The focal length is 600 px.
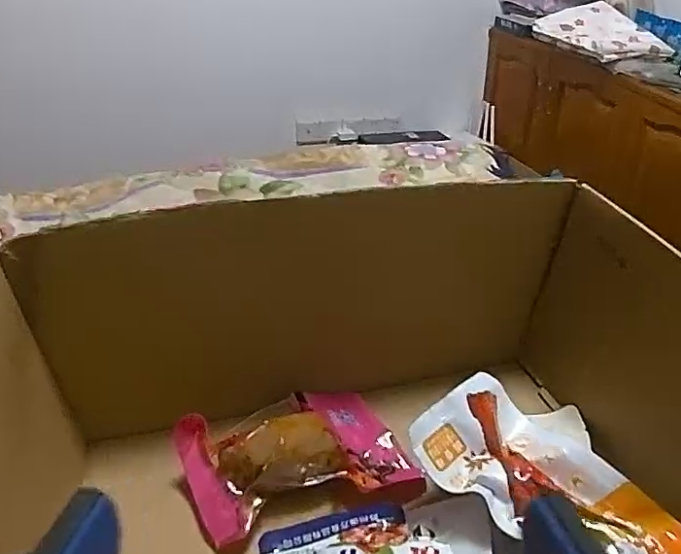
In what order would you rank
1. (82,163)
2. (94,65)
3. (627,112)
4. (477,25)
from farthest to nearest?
(477,25) → (82,163) → (94,65) → (627,112)

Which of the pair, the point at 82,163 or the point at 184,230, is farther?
the point at 82,163

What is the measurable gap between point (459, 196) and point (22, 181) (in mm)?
1940

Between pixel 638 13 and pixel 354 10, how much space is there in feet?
3.30

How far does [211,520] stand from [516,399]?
193 millimetres

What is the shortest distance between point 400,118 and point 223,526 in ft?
7.10

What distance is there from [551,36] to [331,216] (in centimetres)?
176.9

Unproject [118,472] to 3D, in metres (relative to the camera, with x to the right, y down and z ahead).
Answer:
(-0.115, 0.099, 0.280)

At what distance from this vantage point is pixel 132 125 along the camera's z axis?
1901 mm

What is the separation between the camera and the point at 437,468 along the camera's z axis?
0.24m

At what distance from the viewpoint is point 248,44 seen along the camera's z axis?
1905mm

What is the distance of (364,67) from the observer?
2098 millimetres

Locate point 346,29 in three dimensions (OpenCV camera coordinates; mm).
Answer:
(25, -880, 1994)

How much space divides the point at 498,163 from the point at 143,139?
119.0cm

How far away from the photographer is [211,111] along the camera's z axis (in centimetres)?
198.3

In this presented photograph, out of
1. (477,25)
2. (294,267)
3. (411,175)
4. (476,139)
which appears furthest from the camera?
(476,139)

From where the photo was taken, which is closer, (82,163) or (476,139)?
(82,163)

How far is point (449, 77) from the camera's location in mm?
2228

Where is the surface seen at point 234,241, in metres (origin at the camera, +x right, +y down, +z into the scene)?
(-0.049, -0.017, 0.273)

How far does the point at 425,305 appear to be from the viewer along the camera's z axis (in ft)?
1.07

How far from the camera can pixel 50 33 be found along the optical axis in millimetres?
1626

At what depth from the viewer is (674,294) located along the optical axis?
25.5 centimetres

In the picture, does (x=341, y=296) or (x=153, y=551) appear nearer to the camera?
(x=153, y=551)
